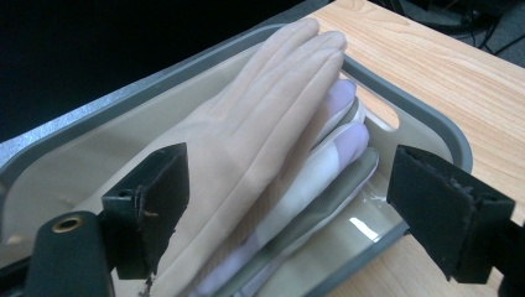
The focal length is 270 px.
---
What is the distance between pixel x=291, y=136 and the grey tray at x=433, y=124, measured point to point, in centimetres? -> 9.2 cm
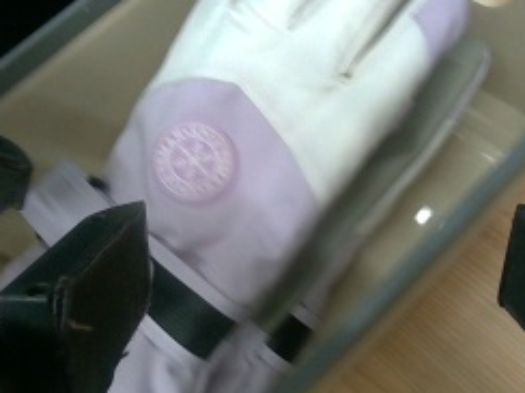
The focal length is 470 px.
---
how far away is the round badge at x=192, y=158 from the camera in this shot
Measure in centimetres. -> 17.0 cm
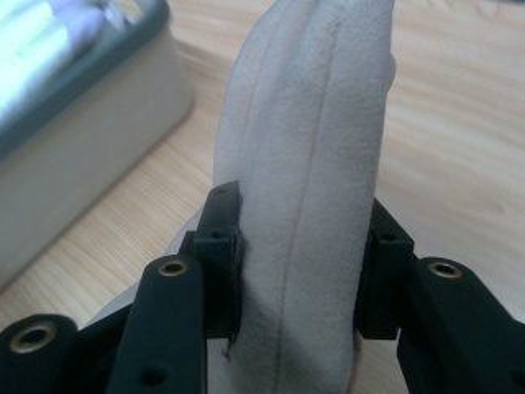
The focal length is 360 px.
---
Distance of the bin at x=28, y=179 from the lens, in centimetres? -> 19.6 cm
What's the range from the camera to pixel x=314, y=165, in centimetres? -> 7.1 cm
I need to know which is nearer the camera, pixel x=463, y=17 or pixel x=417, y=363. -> Pixel x=417, y=363
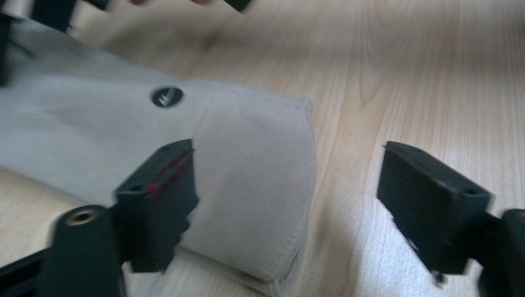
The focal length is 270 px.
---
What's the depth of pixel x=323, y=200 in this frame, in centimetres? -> 13.0 cm
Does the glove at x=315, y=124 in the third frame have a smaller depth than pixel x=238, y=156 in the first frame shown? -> Yes
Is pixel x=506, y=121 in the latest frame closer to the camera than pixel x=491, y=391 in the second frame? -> Yes
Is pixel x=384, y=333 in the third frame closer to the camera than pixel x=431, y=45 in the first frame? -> Yes
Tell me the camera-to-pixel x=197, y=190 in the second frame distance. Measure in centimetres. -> 16.9 cm
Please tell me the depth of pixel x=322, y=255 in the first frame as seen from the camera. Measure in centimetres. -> 20.4 cm
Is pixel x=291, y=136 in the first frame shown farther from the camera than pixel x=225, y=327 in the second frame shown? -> No
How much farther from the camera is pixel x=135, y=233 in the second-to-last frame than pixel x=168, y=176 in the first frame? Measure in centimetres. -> 15.0 cm
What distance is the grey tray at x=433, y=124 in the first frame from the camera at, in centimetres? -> 15.8 cm
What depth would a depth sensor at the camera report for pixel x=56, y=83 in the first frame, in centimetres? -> 102.7 cm
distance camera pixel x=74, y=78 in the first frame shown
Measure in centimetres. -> 104.5 cm
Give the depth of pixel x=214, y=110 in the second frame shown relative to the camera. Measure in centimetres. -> 17.3 cm
